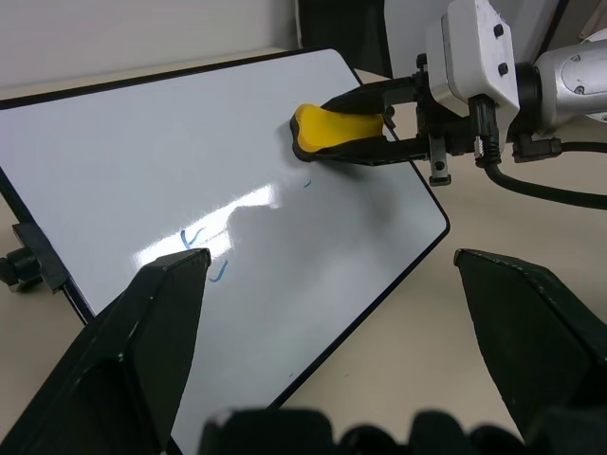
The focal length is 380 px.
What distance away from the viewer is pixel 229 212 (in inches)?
8.71

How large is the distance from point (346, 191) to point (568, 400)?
0.23m

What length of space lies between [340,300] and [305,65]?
0.630ft

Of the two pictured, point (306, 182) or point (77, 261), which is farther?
point (306, 182)

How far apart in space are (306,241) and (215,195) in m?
0.07

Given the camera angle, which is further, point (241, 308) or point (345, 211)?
point (345, 211)

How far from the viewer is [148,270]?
76 millimetres

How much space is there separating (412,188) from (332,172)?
0.292ft

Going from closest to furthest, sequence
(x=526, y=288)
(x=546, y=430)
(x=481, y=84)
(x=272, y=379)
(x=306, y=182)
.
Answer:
(x=546, y=430) → (x=526, y=288) → (x=481, y=84) → (x=272, y=379) → (x=306, y=182)

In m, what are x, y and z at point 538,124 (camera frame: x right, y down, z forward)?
(0.141, -0.063, 0.224)

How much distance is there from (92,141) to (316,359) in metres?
0.17

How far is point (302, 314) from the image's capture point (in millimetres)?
226

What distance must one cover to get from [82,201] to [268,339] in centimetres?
11.8

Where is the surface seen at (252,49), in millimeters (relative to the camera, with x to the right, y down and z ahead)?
(-117, -411, 857)

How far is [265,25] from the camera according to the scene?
2.794 feet

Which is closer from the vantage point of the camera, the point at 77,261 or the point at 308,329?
the point at 77,261

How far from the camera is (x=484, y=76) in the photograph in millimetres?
164

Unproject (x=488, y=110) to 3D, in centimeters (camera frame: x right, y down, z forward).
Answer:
(8.7, -5.6, 17.6)

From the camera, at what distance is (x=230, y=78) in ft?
0.85

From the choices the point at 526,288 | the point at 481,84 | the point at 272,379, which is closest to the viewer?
the point at 526,288

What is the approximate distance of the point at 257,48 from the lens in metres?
0.86

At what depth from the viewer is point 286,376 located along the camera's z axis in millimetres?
207

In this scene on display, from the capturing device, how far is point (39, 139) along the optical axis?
0.18 metres
